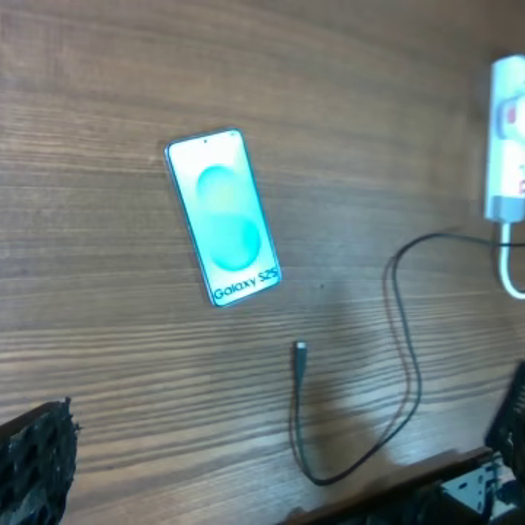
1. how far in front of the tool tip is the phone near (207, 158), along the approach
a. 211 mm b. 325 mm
b.
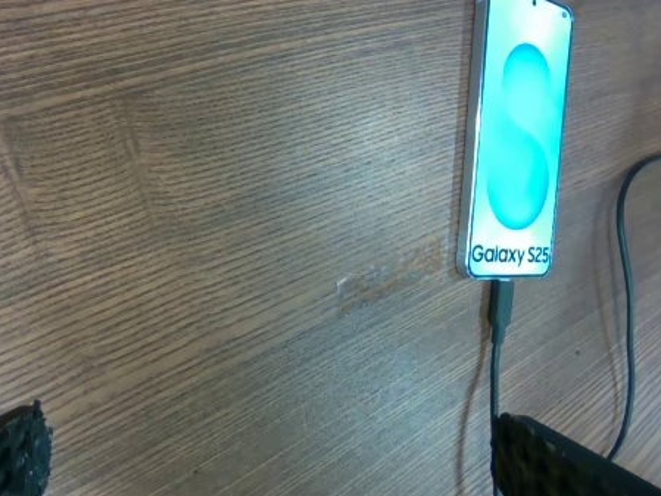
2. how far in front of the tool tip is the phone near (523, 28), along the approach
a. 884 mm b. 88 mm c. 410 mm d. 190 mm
d.
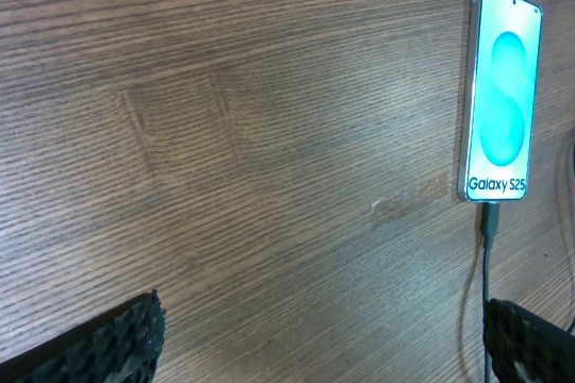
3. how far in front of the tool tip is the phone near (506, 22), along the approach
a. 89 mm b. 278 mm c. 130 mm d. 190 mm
d.
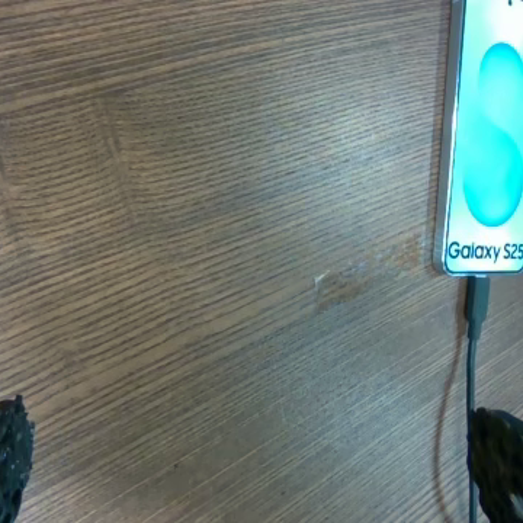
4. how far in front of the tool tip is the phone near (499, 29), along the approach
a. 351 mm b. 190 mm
b.
